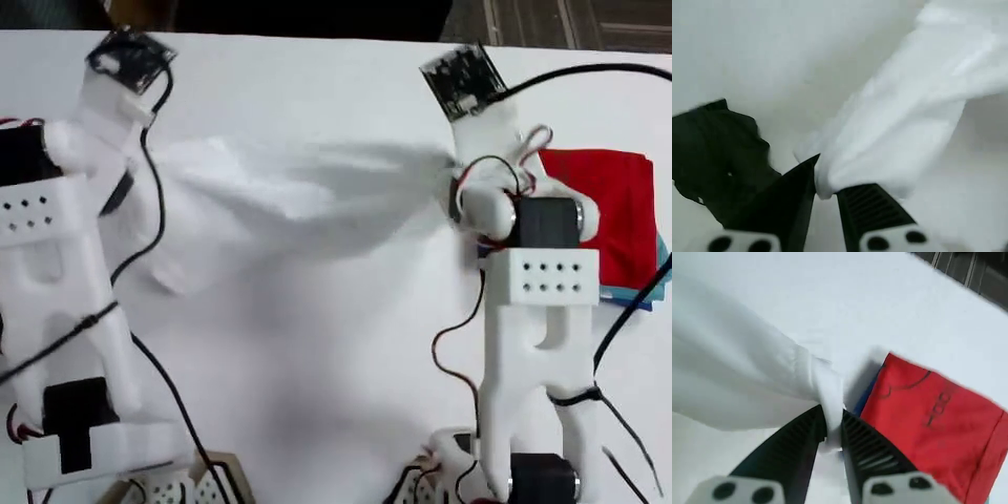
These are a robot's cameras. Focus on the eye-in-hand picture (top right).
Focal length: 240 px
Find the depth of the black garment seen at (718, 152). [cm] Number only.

28.7

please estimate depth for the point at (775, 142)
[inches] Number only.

12.6

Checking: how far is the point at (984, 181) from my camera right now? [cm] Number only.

25.7

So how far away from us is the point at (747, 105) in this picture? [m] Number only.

0.329

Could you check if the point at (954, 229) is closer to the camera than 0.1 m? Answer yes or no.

no

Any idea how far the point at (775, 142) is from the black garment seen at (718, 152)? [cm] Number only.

6.8

